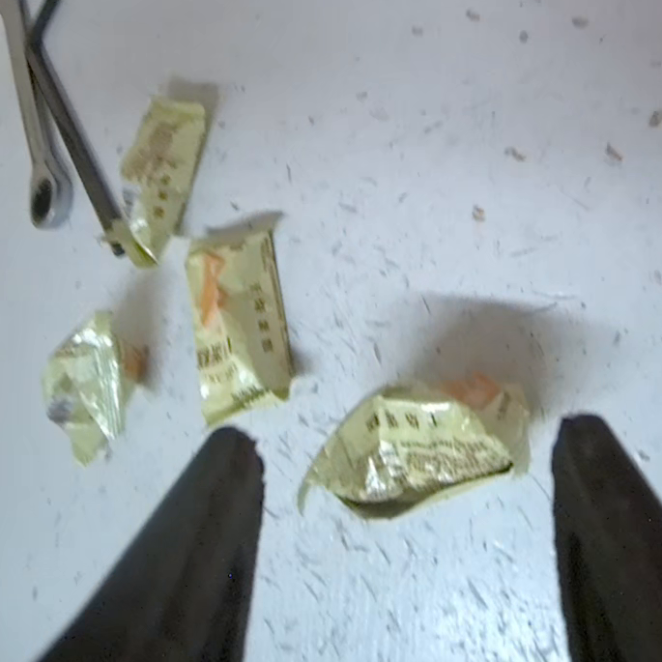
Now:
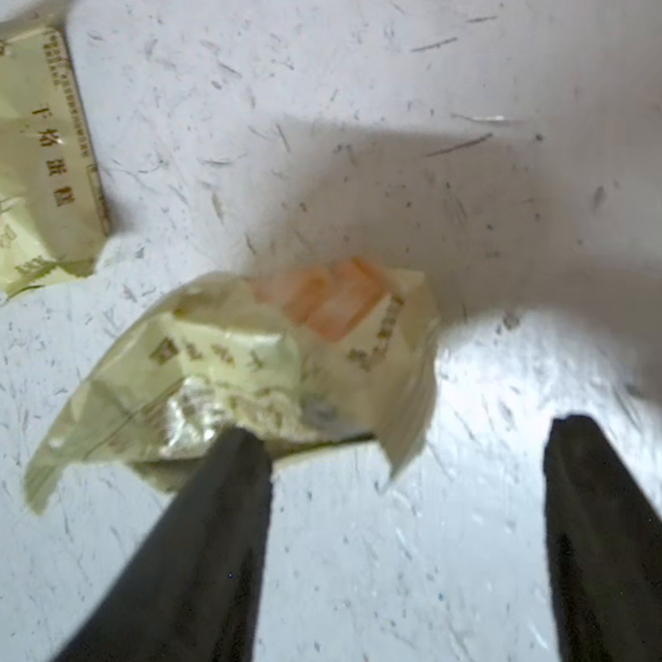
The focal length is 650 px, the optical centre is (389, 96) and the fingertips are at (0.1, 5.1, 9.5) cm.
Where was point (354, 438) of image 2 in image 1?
[485, 466]
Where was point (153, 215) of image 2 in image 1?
[327, 361]
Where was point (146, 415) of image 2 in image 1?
[358, 464]
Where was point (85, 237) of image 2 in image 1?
[280, 375]
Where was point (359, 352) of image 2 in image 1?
[487, 416]
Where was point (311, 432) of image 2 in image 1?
[460, 471]
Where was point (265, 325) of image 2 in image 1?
[440, 399]
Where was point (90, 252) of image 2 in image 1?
[284, 386]
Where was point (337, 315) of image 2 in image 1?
[476, 399]
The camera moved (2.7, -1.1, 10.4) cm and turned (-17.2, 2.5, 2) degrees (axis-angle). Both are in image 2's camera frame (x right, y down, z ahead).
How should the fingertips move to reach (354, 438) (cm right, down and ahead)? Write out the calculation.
Same point in image 1: (485, 466)
Lens distortion: small, but non-square pixels can throw off triangulation
Depth by eye ≈ 9.7 cm
Right of the camera ≈ -0.5 cm
Down from the camera ≈ 4.8 cm
Offset = (right, down, depth) − fingertips = (-0.5, 4.8, 9.7) − (0.1, 5.1, 9.5) = (-0.6, -0.3, 0.2) cm
Between the fingers? yes
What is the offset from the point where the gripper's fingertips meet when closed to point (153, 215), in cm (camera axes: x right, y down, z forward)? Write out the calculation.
Same point in image 1: (327, 361)
Lens distortion: small
Corrected for the turn = (327, 361) rotated by (17.2, -2.5, -2) degrees = (309, 156)
Shift in x = 309 − 153 = 156 px
Pixels from centre = 309 − 389 = -80 px
Depth = (focal length × move right − pixels from centre × move ahead) / shift = (650 × 2.7 − (-80) × 10.4) / 156 = (1755 − (-832)) / 156 = 2587 / 156 = 16.6 cm
Right of the camera ≈ -6.1 cm
Down from the camera ≈ 2.9 cm
Offset = (right, down, depth) − fingertips = (-6.1, 2.9, 16.6) − (0.1, 5.1, 9.5) = (-6.2, -2.2, 7.1) cm
Between the fingers? no
